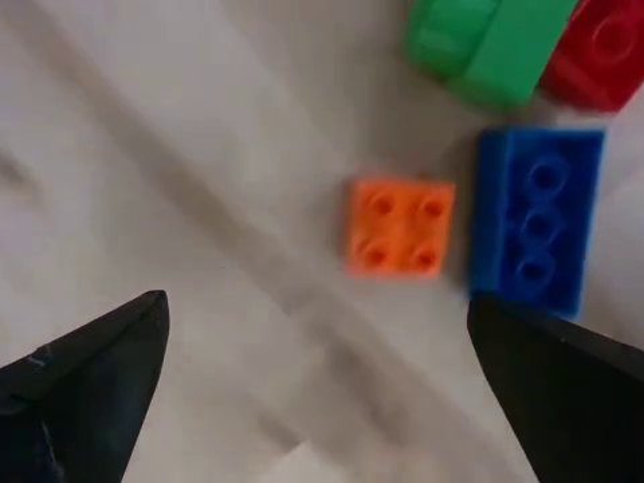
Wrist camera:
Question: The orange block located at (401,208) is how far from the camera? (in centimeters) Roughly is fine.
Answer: 14 centimeters

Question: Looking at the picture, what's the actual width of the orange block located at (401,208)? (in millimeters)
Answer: 33 millimeters

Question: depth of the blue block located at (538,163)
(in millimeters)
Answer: 138 millimeters

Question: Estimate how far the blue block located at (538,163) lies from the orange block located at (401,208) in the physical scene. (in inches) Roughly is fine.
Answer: 2 inches

